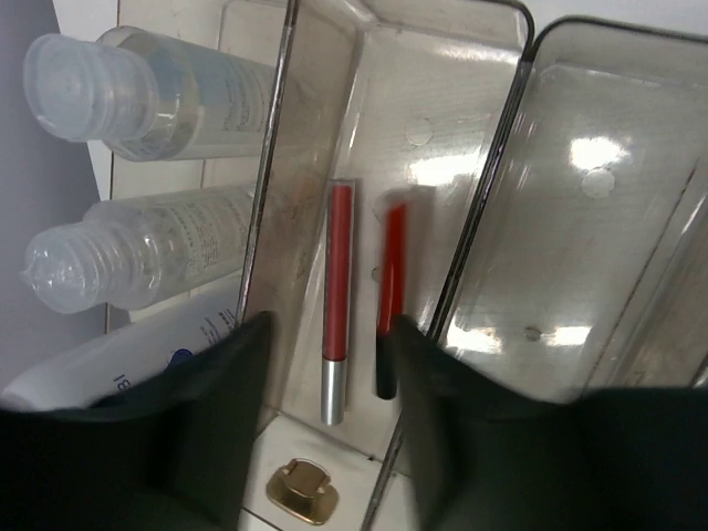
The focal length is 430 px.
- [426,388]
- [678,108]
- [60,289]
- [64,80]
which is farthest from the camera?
[678,108]

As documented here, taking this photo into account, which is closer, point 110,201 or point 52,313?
point 110,201

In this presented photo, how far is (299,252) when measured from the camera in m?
0.220

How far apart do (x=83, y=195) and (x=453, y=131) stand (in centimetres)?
26.9

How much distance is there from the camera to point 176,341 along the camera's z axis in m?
0.182

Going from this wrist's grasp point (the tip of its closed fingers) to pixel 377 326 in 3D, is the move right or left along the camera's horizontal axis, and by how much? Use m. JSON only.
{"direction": "right", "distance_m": 0.020}

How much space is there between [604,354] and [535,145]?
0.096 metres

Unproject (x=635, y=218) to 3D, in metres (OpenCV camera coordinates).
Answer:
(0.115, -0.022, 0.172)

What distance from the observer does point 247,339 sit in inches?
4.51

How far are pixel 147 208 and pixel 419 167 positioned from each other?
11.7cm

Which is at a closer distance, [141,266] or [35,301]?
[141,266]

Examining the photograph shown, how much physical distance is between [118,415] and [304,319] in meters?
0.185

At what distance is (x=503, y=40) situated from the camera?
0.535ft

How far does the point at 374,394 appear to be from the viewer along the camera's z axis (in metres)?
0.240

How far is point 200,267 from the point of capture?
0.555 feet

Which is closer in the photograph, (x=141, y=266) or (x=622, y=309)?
(x=141, y=266)

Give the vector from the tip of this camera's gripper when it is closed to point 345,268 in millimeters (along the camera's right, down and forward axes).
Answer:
(3, -19, 69)

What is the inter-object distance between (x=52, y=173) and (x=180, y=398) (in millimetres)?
293

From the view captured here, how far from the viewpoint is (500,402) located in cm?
7.3

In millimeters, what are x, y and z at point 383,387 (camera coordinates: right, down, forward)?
(17, 60, 224)

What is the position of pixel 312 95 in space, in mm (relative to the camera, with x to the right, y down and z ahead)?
(-16, -73, 179)

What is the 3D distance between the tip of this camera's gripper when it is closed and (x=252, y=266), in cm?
4.9

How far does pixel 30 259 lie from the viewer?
0.440ft

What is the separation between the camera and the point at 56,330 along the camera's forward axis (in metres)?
0.297

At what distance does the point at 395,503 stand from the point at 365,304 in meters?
0.127

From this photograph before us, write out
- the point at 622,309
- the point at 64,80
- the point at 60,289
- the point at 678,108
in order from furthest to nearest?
the point at 622,309
the point at 678,108
the point at 60,289
the point at 64,80

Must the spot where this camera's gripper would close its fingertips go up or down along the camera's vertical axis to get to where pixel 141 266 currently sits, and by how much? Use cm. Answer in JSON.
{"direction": "up", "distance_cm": 1.9}
